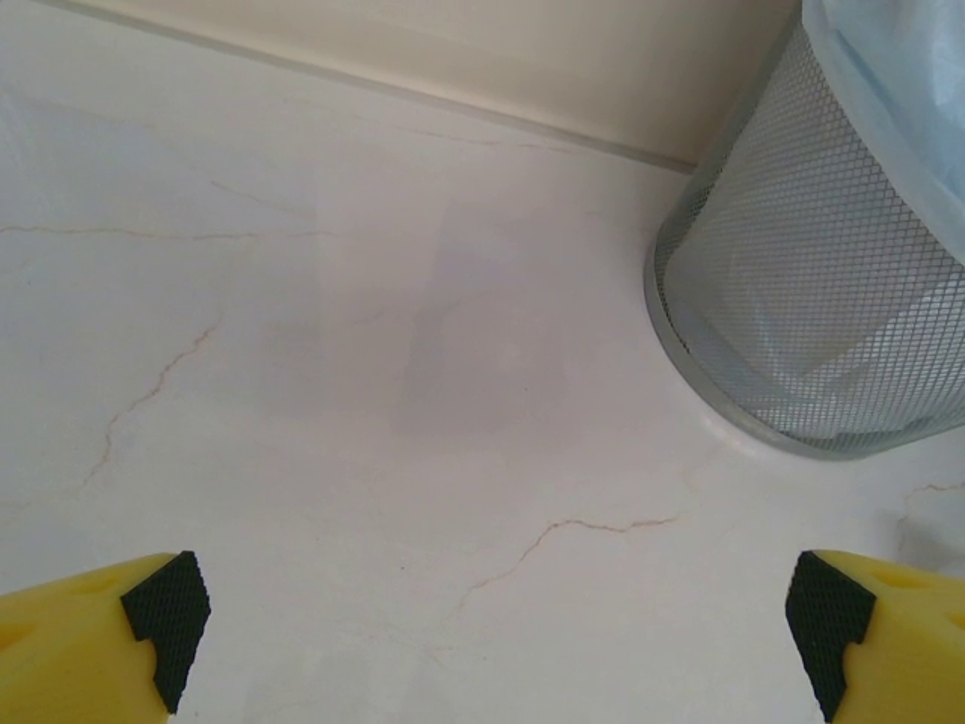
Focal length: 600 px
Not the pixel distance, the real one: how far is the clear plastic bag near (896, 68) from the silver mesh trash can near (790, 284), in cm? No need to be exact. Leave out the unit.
11

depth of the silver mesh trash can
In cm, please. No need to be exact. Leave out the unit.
28

